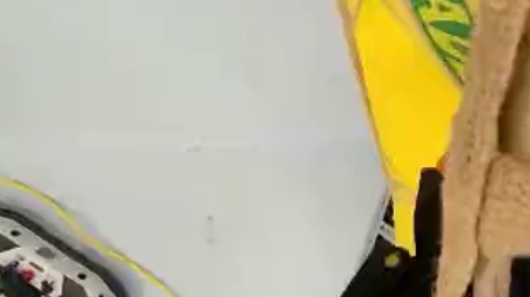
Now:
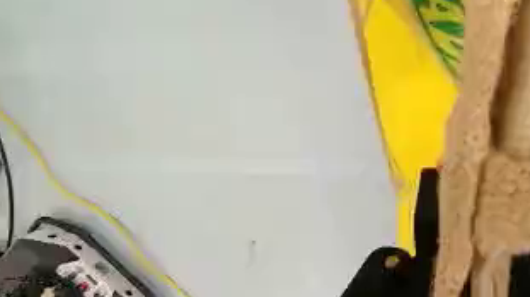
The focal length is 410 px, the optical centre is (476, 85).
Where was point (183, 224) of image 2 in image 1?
[128, 202]
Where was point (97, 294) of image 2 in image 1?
[46, 281]
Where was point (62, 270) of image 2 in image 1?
[1, 259]
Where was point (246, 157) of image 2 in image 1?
[186, 128]
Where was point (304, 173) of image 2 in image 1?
[257, 143]
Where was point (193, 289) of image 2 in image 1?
[154, 267]
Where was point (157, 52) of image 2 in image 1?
[53, 7]
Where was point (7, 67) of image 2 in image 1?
out of view
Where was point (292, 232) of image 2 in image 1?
[253, 206]
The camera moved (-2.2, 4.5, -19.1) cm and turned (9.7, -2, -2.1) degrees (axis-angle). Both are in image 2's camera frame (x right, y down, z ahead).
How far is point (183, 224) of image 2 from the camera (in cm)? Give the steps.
Match in image 1: (128, 202)
Lens distortion: small
With the camera's turn undone = (128, 202) rotated by (-9.7, 2, 2.1) degrees = (126, 263)
Parallax in x = 126 − 183 = -57 px
Pixels from centre = 126 − 476 = -350 px
Depth = (focal length × move right − pixels from centre × move ahead) ÷ parallax = (410 × (-2.2) − (-350) × (-19.1)) ÷ (-57) = (-902 − 6685) ÷ (-57) = -7587 ÷ (-57) = 133.1 cm
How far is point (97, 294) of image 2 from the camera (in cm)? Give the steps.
Match in image 1: (46, 281)
Lens distortion: too large to triangulate
Depth ≈ 125.8 cm
